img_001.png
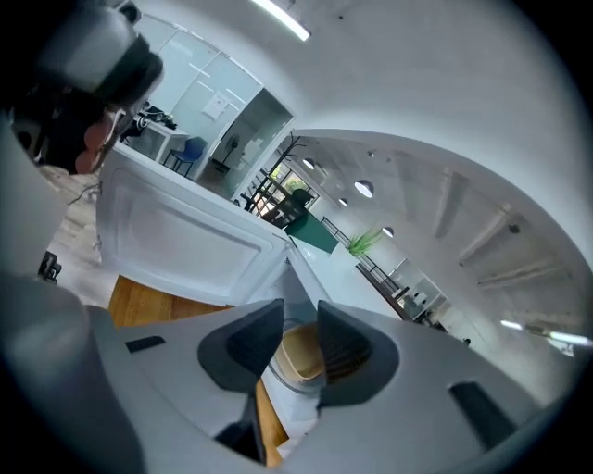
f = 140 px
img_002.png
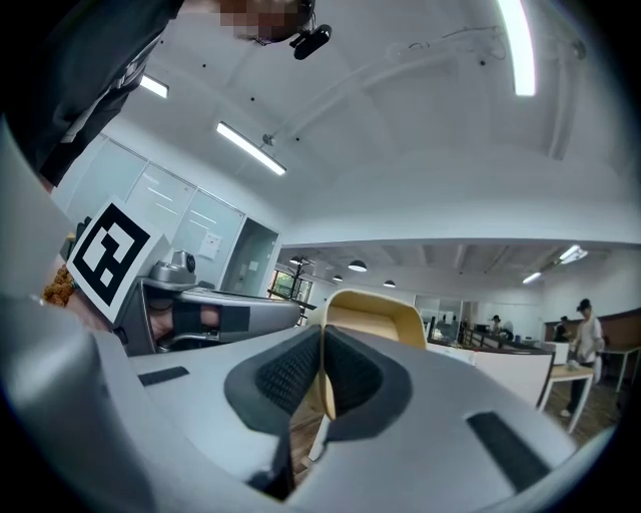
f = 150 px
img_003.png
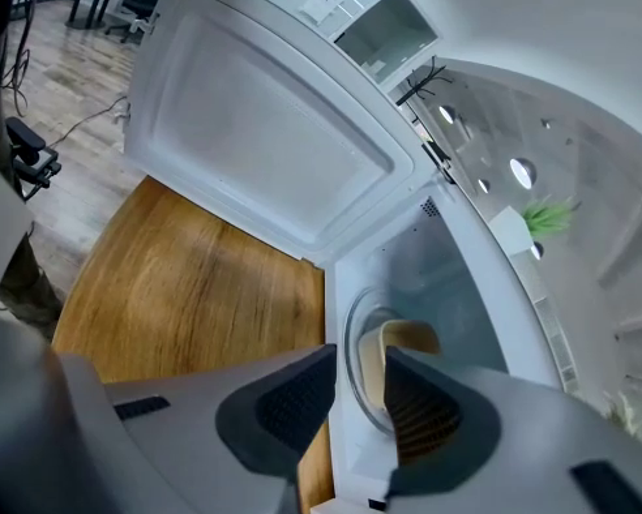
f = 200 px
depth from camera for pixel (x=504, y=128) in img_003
Approx. 2.72 m
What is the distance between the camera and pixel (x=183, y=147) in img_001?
Approx. 1.93 m
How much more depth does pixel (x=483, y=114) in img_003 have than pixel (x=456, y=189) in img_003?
Approx. 2.76 m
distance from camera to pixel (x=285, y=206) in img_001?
Approx. 1.54 m
